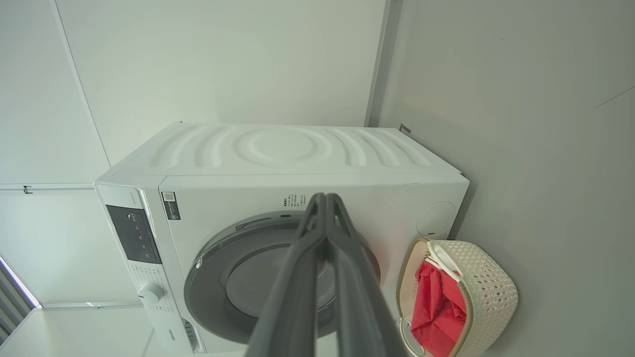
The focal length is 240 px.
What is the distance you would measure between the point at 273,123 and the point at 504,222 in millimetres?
878

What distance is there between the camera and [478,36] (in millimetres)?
575

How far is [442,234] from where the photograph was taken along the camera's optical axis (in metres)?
0.64

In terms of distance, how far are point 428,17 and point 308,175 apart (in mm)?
713

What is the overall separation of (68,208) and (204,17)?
103.9 centimetres

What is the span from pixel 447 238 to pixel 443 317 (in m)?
0.20

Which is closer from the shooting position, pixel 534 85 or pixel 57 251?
pixel 534 85

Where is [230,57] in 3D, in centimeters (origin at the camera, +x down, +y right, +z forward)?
(-52.2, -31.9, 89.1)

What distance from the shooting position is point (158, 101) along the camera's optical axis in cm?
93.5

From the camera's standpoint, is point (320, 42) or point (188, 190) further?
point (320, 42)

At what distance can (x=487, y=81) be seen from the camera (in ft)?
1.81

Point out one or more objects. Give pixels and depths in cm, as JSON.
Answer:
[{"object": "washing machine", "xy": [297, 154], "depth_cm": 61.6}, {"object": "white wall", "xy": [223, 64], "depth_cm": 90.0}]

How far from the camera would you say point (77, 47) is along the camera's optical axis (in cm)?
79.6

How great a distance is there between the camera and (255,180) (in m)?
0.50

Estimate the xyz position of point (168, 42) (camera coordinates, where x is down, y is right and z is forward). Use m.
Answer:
(-0.551, -0.523, 0.838)

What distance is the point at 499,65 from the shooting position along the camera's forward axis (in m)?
0.52

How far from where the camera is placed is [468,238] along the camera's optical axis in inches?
24.39

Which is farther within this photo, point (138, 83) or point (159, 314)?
point (138, 83)
